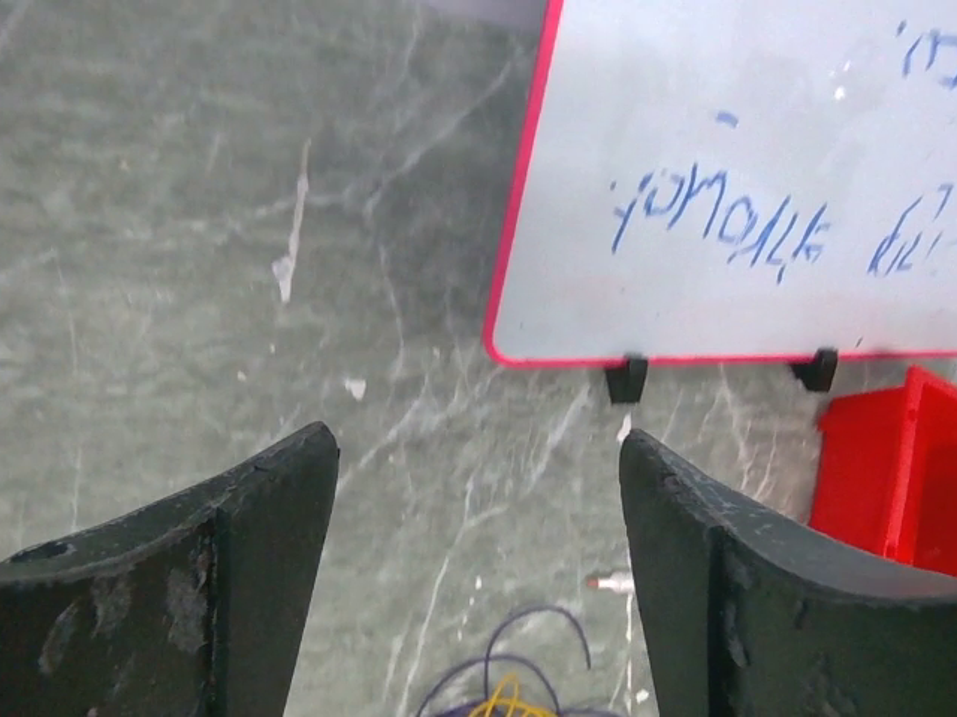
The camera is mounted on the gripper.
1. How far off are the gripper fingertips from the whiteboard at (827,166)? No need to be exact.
The gap is 29 centimetres.
